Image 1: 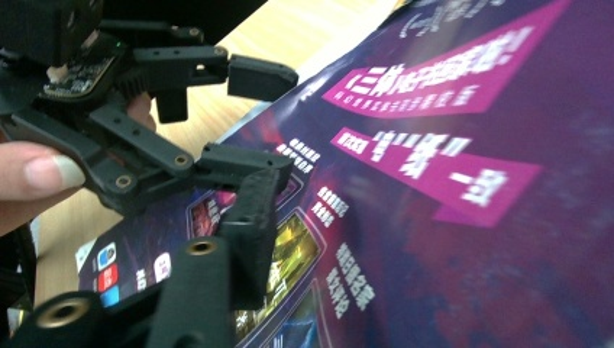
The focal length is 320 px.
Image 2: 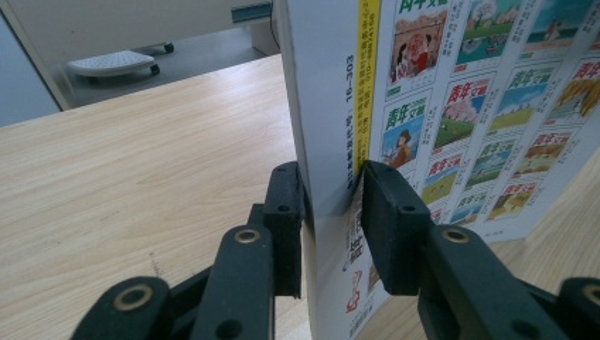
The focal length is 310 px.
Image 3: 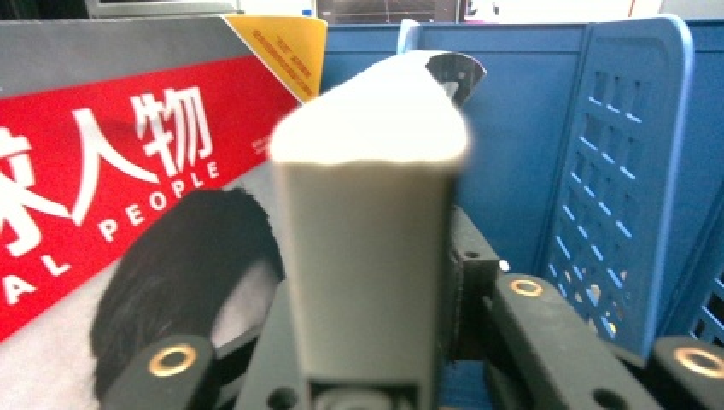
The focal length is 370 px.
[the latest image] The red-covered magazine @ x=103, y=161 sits 10.7 centimeters from the camera.
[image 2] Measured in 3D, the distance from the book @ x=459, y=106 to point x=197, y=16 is 149.7 centimeters.
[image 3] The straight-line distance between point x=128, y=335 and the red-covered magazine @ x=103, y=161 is 5.2 centimeters.
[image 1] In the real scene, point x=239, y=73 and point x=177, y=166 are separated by 7.9 centimeters, point to point.
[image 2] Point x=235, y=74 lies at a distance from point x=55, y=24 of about 109.2 centimeters.
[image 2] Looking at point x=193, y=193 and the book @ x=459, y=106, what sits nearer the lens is the book @ x=459, y=106.
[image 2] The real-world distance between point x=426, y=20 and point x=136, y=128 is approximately 33.0 centimeters.
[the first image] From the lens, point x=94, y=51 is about 14.7 centimeters away.
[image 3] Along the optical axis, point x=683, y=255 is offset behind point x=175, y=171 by 7.9 centimeters.
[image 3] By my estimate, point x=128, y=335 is 11.0 centimeters from the camera.
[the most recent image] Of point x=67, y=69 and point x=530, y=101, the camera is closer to point x=67, y=69.
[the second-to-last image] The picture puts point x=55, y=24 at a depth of 109.5 centimeters.
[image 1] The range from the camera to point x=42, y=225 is 28.6 centimeters.
